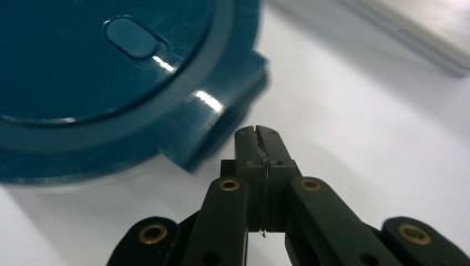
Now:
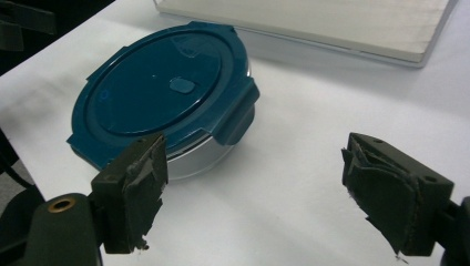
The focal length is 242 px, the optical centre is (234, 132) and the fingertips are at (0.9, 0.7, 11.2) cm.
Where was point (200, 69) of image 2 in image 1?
[170, 10]
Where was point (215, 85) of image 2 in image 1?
[195, 56]
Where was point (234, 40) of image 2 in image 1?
out of view
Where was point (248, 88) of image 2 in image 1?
[255, 78]
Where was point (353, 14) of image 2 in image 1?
out of view
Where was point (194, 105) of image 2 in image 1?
[150, 90]
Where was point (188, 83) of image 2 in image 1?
[145, 37]
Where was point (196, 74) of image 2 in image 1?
[162, 21]
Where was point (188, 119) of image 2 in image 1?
[138, 117]
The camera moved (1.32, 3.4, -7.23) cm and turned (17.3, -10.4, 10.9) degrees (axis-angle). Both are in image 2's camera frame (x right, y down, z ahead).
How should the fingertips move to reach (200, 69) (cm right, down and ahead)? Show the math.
Same point in image 1: (170, 10)
Lens distortion: small
With the camera's turn undone = (170, 10) rotated by (-17.3, 10.4, -10.9) degrees = (206, 102)
Disparity in y = 102 − 69 = 33 px
Pixels from centre = 102 − 132 = -30 px
Depth = (focal length × move down − pixels from centre × move ahead) ÷ disparity = (242 × 3.4 − (-30) × (-7.23)) ÷ 33 = (822.8 − 216.9) ÷ 33 = 605.9 ÷ 33 = 18.4 cm
Right of the camera = (x − centre x) × depth ÷ focal length = (200 − 234) × 18.4 ÷ 242 = -2.6 cm
Down from the camera = (y − centre y) × depth ÷ focal length = (69 − 132) × 18.4 ÷ 242 = -4.8 cm
Offset = (right, down, depth) − fingertips = (-2.6, -4.8, 18.4) − (0.9, 0.7, 11.2) = (-3.5, -5.5, 7.2) cm
If I closed now, would that point be between the fingertips? no
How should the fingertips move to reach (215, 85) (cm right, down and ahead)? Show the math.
Same point in image 1: (195, 56)
Lens distortion: small
With the camera's turn undone = (195, 56) rotated by (-17.3, 10.4, -10.9) degrees = (234, 136)
Disparity in y = 136 − 85 = 51 px
Pixels from centre = 136 − 132 = 4 px
Depth = (focal length × move down − pixels from centre × move ahead) ÷ disparity = (242 × 3.4 − 4 × (-7.23)) ÷ 51 = (822.8 − (-28.92)) ÷ 51 = 851.72 ÷ 51 = 16.7 cm
Right of the camera = (x − centre x) × depth ÷ focal length = (215 − 234) × 16.7 ÷ 242 = -1.3 cm
Down from the camera = (y − centre y) × depth ÷ focal length = (85 − 132) × 16.7 ÷ 242 = -3.2 cm
Offset = (right, down, depth) − fingertips = (-1.3, -3.2, 16.7) − (0.9, 0.7, 11.2) = (-2.2, -3.9, 5.5) cm
If I closed now, would that point be between the fingertips? no
